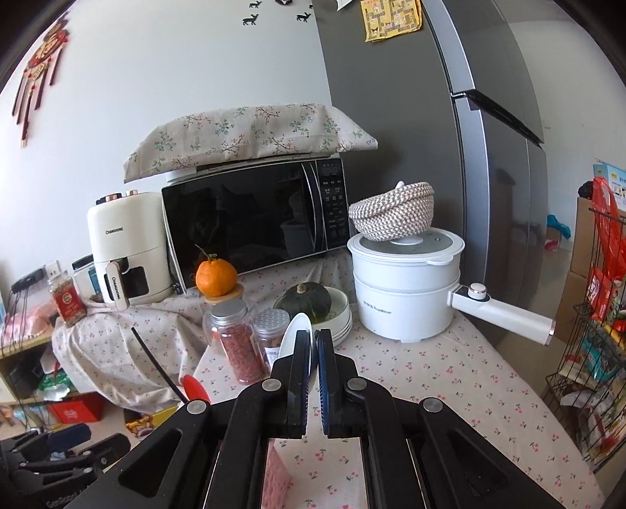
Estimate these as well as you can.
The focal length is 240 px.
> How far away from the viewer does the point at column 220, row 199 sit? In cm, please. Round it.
The camera is 50 cm from the point at column 220, row 199.
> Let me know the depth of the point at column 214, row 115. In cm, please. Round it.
44 cm.
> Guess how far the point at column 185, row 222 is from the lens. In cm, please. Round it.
47 cm.
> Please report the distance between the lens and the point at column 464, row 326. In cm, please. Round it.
Its depth is about 43 cm.
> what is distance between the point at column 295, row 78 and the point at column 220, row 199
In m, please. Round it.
I'd say 0.67 m.
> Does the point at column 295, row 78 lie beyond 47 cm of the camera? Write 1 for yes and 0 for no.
1
